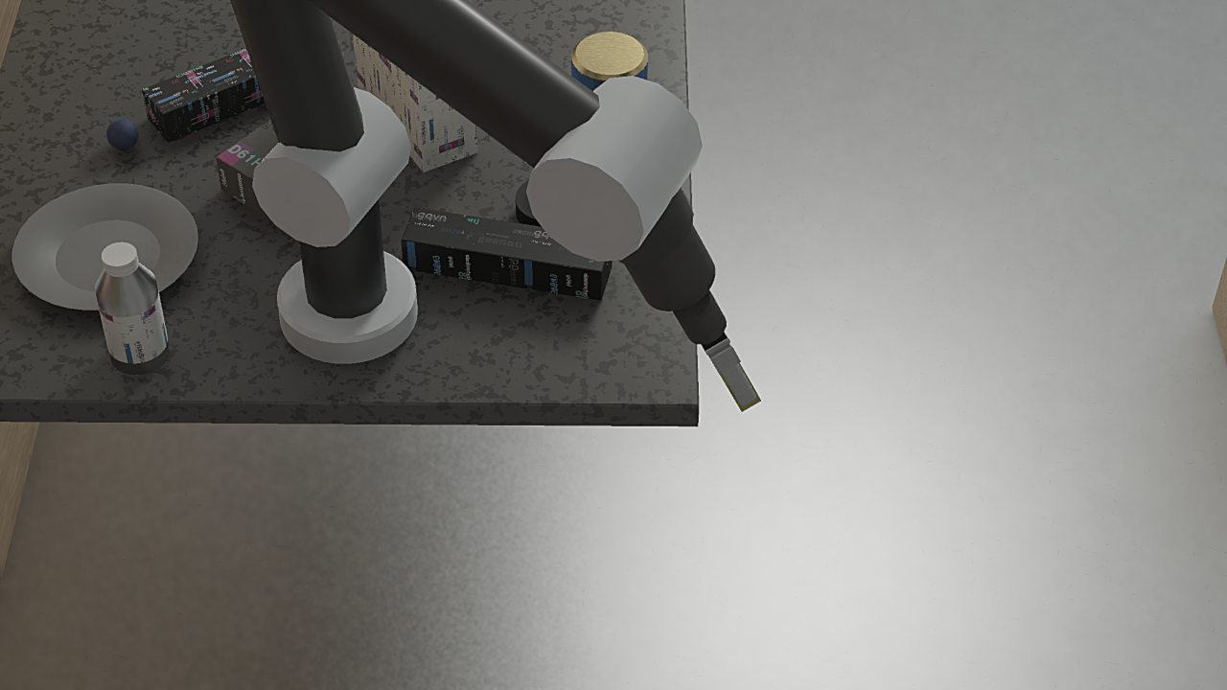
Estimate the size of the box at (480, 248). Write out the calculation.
Actual size ≈ 19.6 cm
Edge pixels: (402, 236), (609, 270)
Size in pixels = sqrt((609 - 402)^2 + (270 - 236)^2) = 210 px
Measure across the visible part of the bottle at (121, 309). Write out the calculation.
Actual size ≈ 5.2 cm
Edge pixels: (100, 314), (160, 302)
Size in pixels = sqrt((160 - 100)^2 + (314 - 302)^2) = 61 px
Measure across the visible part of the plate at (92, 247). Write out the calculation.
Actual size ≈ 17.1 cm
Edge pixels: (14, 270), (193, 219)
Size in pixels = sqrt((193 - 14)^2 + (270 - 219)^2) = 186 px
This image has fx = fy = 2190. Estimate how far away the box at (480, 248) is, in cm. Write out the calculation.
Distance = focal length * actual size / size in pixels = 2190 * 19.6 / 210 = 204.4 cm
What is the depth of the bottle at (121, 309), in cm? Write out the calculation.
Distance = focal length * actual size / size in pixels = 2190 * 5.2 / 61 = 186.7 cm
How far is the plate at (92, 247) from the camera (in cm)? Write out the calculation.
Distance = focal length * actual size / size in pixels = 2190 * 17.1 / 186 = 201.3 cm
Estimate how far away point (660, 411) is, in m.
1.94
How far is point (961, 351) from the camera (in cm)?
304.2
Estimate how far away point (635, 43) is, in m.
2.12
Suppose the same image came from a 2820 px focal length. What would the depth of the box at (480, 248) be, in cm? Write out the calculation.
Distance = focal length * actual size / size in pixels = 2820 * 19.6 / 210 = 263.2 cm
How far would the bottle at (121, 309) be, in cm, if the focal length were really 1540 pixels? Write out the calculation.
Distance = focal length * actual size / size in pixels = 1540 * 5.2 / 61 = 131.3 cm
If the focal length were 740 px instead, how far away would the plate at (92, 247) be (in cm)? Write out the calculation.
Distance = focal length * actual size / size in pixels = 740 * 17.1 / 186 = 68.0 cm
